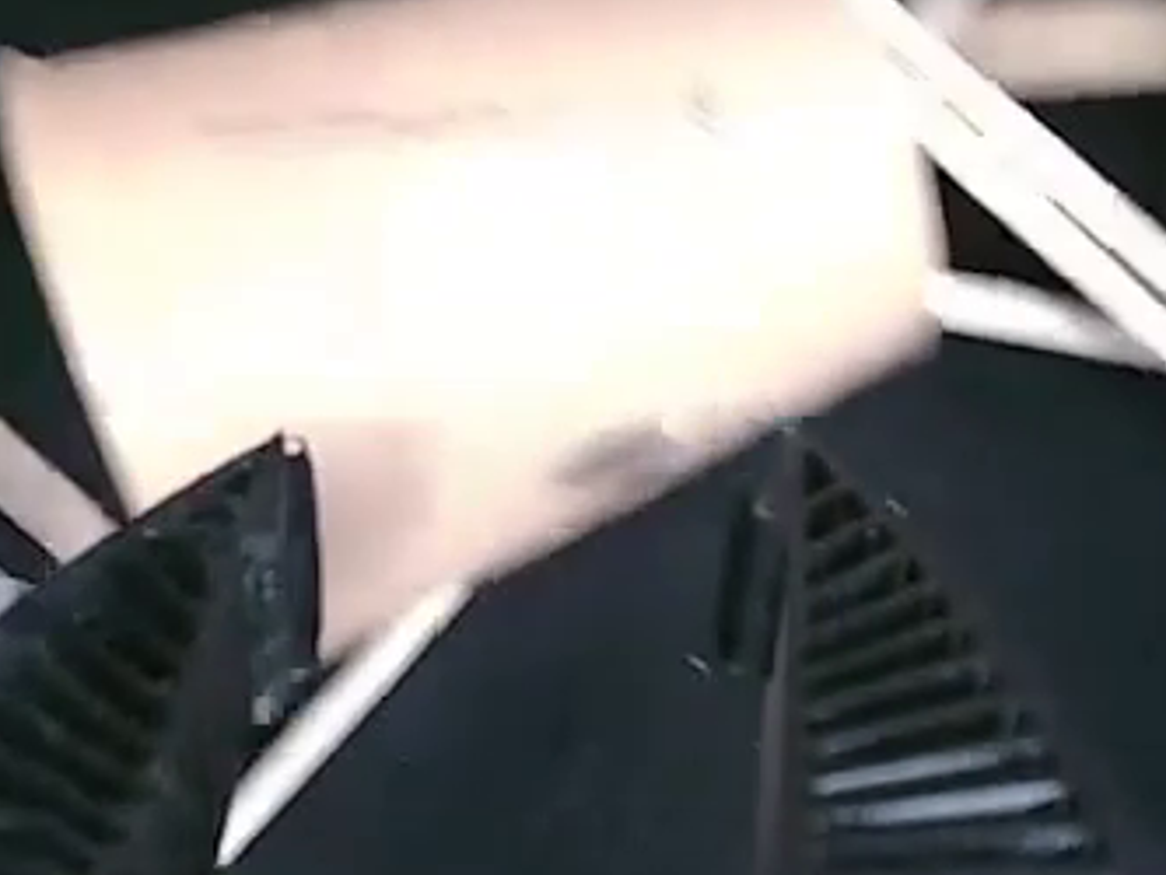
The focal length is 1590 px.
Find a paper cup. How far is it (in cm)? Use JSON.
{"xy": [474, 215], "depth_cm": 16.1}
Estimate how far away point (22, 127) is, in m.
0.158
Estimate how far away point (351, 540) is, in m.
0.168
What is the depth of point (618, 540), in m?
0.237
